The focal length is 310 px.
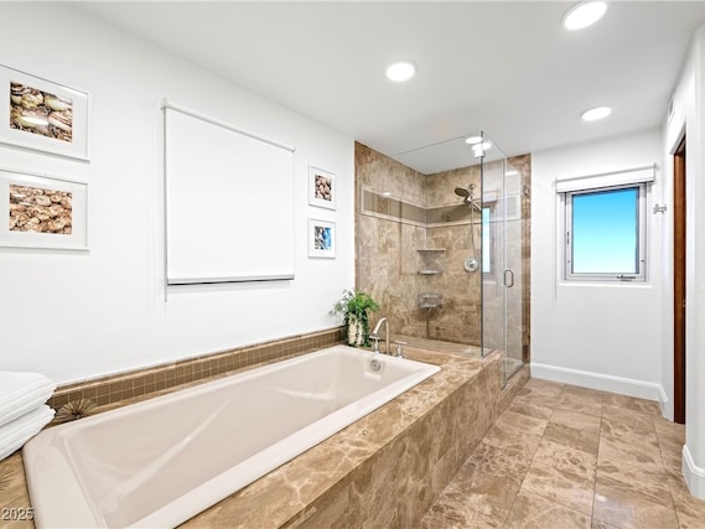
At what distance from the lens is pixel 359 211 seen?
301cm

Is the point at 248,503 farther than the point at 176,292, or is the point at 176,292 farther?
the point at 176,292

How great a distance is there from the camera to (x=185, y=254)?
1807 millimetres

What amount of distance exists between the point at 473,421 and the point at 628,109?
2.56 meters

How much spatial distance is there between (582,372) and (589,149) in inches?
84.7

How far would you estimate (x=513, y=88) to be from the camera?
2.07 metres

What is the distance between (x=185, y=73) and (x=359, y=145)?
1590 mm

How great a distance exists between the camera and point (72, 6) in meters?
1.47

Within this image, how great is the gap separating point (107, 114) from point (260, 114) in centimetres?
91

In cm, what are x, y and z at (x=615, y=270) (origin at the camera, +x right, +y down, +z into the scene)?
(248, 6, 290)

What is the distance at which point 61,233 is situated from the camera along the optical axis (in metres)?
1.43

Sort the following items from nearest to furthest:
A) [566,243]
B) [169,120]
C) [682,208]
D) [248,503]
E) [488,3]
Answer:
[248,503] → [488,3] → [169,120] → [682,208] → [566,243]

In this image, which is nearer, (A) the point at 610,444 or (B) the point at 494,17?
(B) the point at 494,17

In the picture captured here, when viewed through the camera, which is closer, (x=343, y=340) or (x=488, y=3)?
(x=488, y=3)

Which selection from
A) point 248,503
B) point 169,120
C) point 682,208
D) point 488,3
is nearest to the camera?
point 248,503

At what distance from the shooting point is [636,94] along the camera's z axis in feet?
6.92

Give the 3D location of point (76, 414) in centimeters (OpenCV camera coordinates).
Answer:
(-120, 66, 141)

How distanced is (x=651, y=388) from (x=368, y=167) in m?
3.22

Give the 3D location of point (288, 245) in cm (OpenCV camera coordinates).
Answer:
(-47, -14, 236)

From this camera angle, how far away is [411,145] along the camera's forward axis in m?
3.09

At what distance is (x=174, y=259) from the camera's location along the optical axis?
5.78 feet

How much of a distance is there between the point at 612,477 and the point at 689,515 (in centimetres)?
31

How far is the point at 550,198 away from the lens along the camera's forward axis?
315cm
